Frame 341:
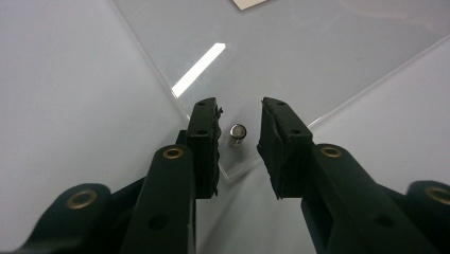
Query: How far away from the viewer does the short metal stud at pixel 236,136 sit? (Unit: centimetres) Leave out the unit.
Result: 10.1
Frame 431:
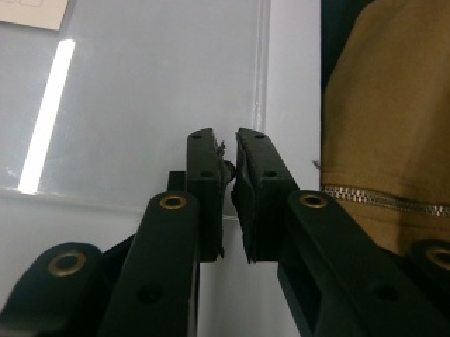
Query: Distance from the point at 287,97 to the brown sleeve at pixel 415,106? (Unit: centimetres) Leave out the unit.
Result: 8.0
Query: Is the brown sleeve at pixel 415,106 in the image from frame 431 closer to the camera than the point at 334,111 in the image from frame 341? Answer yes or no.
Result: no
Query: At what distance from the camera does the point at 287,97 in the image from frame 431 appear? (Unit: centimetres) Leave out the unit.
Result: 13.5
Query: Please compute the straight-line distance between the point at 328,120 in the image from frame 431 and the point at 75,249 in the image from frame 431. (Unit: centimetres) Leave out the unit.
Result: 16.1
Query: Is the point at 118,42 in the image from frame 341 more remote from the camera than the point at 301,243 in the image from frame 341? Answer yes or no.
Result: yes
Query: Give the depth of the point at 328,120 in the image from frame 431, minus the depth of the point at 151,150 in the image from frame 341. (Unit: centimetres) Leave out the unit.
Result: 7.2
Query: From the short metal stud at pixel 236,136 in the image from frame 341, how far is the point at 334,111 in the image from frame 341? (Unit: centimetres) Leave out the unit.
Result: 6.7
